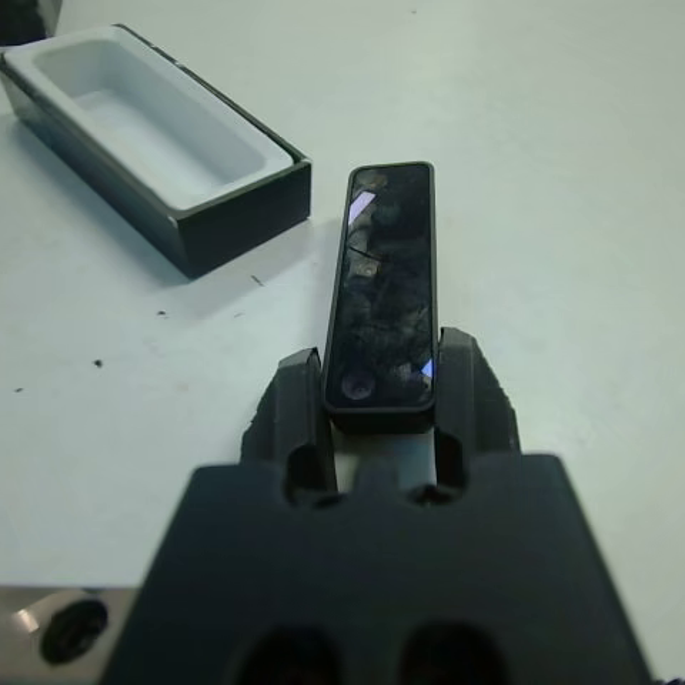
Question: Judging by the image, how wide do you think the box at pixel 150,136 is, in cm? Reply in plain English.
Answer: The estimated width of the box at pixel 150,136 is 5.1 centimetres.

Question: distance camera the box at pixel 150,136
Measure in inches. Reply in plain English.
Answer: The estimated depth of the box at pixel 150,136 from the camera is 5.8 inches.

